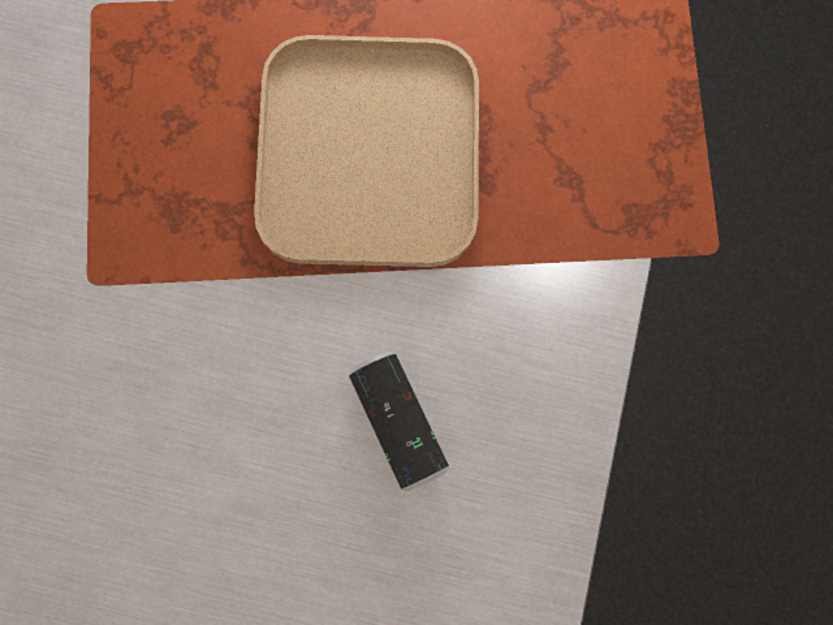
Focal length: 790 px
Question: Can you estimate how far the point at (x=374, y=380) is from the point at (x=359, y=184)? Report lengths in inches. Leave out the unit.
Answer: 8.9

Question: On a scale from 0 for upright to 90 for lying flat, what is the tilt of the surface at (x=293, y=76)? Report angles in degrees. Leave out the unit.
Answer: 90

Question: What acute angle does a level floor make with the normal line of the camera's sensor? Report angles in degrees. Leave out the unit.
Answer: 80

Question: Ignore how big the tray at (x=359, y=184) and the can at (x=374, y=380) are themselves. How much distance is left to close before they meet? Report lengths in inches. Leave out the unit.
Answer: 3.8

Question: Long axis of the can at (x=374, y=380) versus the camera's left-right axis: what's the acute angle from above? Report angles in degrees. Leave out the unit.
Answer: 65

